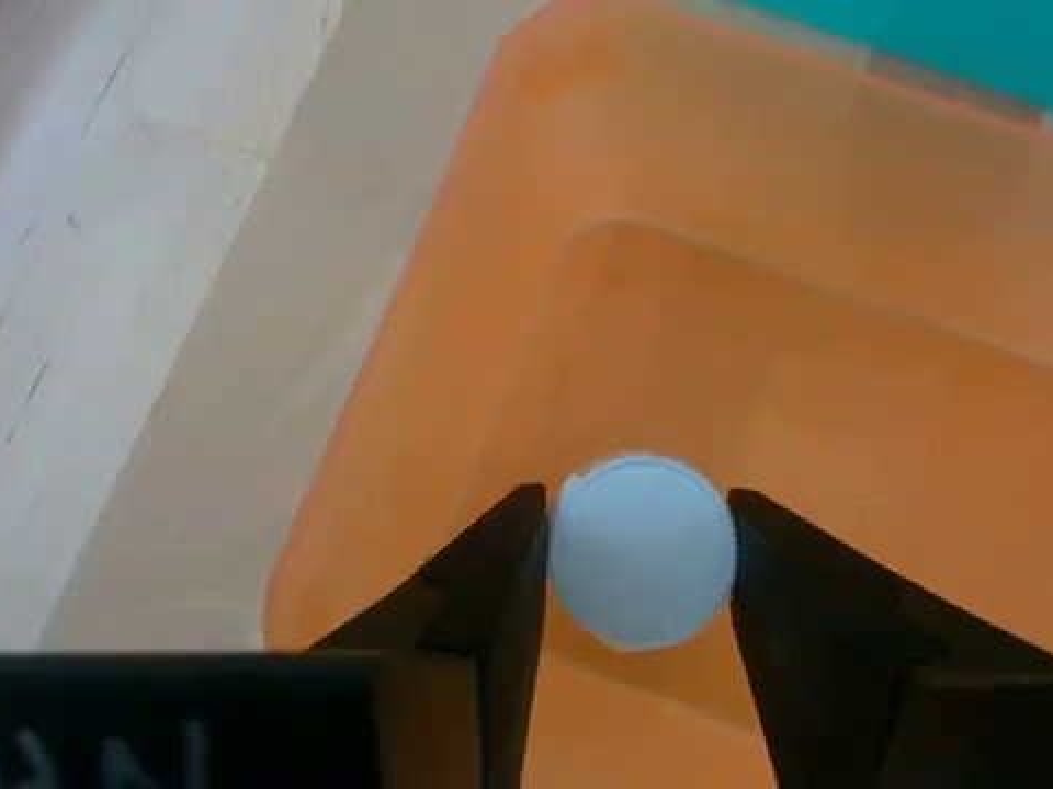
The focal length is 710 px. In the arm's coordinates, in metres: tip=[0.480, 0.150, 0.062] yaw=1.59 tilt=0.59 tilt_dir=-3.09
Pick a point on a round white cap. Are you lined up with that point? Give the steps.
Round white cap: pixel (641, 546)
Spot straight below the gripper: (644, 524)
Offset right in the picture ≈ -0.001 m
Offset up in the picture ≈ -0.003 m
Picture right, in the arm's axes = (cos(yaw), sin(yaw)) = (cos(1.59), sin(1.59)) = (-0.019, 1.000)
Picture up, in the arm's axes = (-sin(yaw), cos(yaw)) = (-1.000, -0.019)
Move = offset right · picture right + offset up · picture up = -0.001 · (-0.019, 1.000) + (-0.003) · (-1.000, -0.019) = (0.003, -0.001) m
Target = tip + move = (0.480, 0.150) + (0.003, -0.001) = (0.483, 0.149) m
Length of the move = √(0.003² + (-0.001)²) = 0.003 m
Lined up (within 0.02 m)? 0.003 < 0.02, so yes
